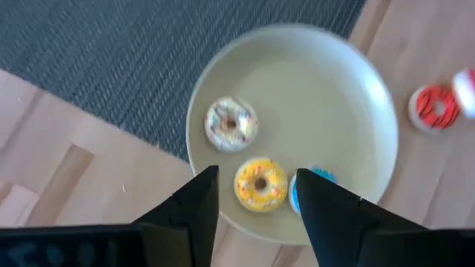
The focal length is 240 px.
[request] By how much should the gripper move forward to bring its tips level with the yellow donut at (261,182) in meters?
[reply] 0.097 metres
[request] Looking at the wrist camera feed, what's the up/down separation between the yellow donut at (261,182) and the gripper's pointing line in meters?
[reply] down: 0.060 metres
